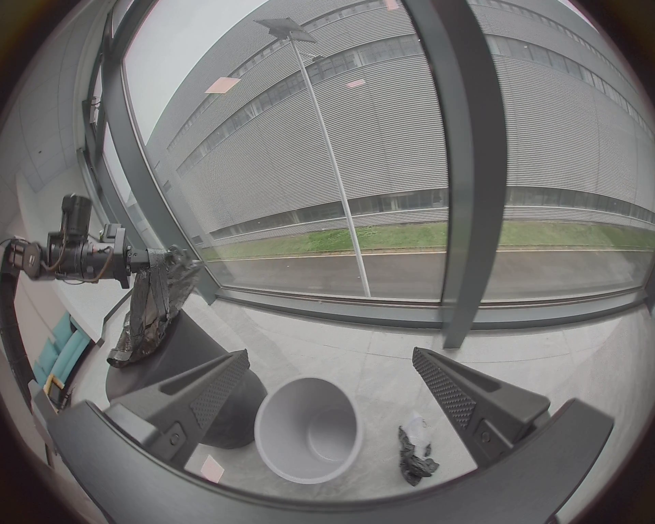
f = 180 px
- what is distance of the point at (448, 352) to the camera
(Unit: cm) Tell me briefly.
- From the viewpoint of this photo, the point at (448, 352) is 48.2 centimeters away.
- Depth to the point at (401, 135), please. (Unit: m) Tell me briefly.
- The distance between the lens and the point at (401, 135) is 0.345 meters.
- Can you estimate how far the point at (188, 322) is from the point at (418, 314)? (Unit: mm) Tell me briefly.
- The point at (418, 314) and the point at (188, 322) sit about 722 millimeters from each other.
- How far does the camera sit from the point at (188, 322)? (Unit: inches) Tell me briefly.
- The depth of the point at (188, 322) is 14.1 inches.
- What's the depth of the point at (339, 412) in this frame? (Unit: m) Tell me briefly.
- The depth of the point at (339, 412) is 0.435 meters.
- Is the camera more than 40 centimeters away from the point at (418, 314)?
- Yes
